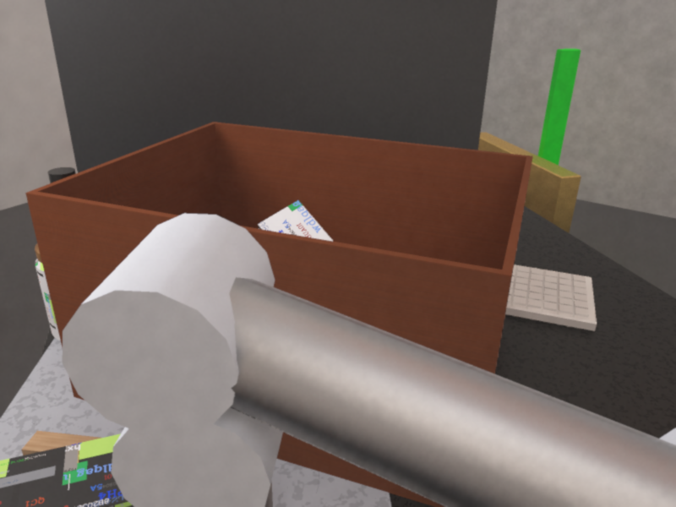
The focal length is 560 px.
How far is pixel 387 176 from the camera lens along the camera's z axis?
0.67 meters

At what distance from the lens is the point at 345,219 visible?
71.3cm

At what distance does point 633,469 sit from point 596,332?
53.8 cm

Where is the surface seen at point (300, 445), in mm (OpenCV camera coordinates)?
(-33, 167, 483)

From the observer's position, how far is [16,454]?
1.640 feet

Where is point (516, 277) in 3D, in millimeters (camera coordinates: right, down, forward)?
(252, 34, 787)

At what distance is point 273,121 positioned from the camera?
3.642ft

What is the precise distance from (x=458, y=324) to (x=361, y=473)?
17.6cm

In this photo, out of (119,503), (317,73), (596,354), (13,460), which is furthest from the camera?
(317,73)

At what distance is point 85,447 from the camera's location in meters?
0.43

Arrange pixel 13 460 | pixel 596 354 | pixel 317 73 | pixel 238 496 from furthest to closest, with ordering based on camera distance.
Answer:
pixel 317 73 → pixel 596 354 → pixel 13 460 → pixel 238 496

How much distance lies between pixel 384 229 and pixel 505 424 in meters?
0.50

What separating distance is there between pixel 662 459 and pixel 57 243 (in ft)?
1.53

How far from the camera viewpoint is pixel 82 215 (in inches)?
18.19

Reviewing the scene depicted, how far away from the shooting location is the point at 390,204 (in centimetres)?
68.3

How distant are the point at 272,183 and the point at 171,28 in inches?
17.94

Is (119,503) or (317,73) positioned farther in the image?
(317,73)

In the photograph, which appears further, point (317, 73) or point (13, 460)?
point (317, 73)

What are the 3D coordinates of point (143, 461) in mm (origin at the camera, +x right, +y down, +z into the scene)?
(-91, 98, 261)

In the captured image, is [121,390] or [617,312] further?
[617,312]

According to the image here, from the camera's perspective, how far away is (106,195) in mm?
557

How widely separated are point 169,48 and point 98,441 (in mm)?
777

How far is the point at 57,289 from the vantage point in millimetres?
510
